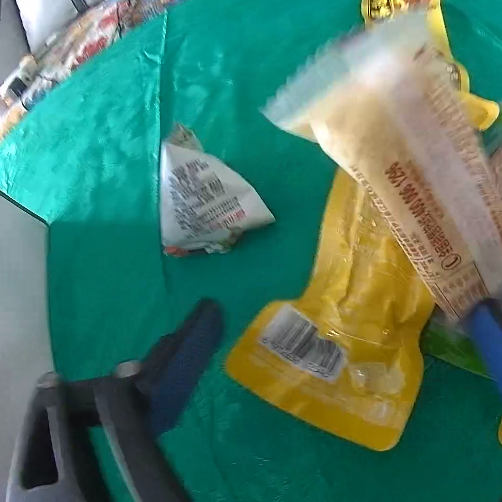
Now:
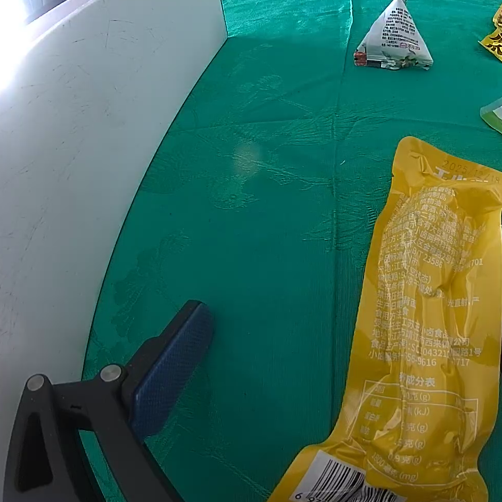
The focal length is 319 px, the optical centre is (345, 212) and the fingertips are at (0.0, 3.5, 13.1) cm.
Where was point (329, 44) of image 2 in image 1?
[141, 209]
